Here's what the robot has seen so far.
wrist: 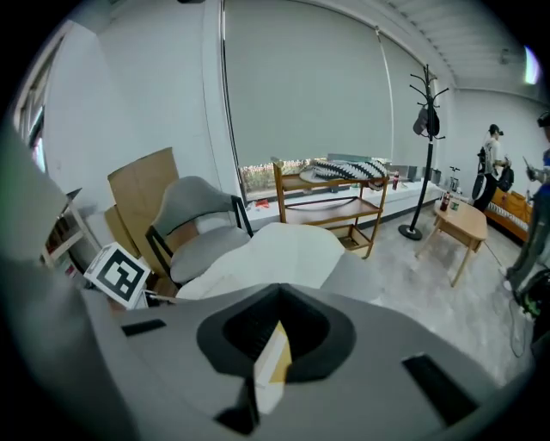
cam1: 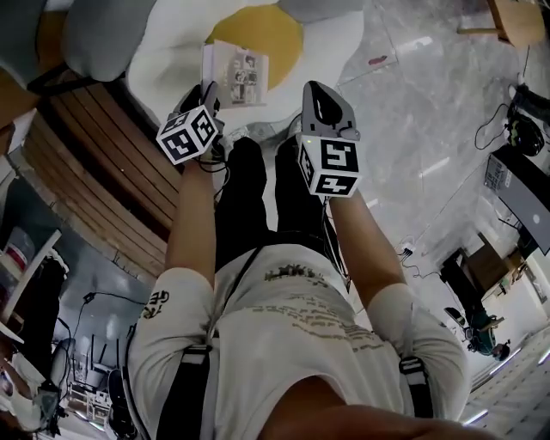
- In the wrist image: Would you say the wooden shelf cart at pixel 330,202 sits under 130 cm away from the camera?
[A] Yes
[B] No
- A
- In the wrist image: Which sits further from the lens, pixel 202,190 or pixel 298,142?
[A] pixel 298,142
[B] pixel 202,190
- A
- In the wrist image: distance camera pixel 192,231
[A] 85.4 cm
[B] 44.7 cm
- A
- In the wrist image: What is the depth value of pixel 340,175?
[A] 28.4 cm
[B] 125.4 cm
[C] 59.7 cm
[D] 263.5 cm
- C
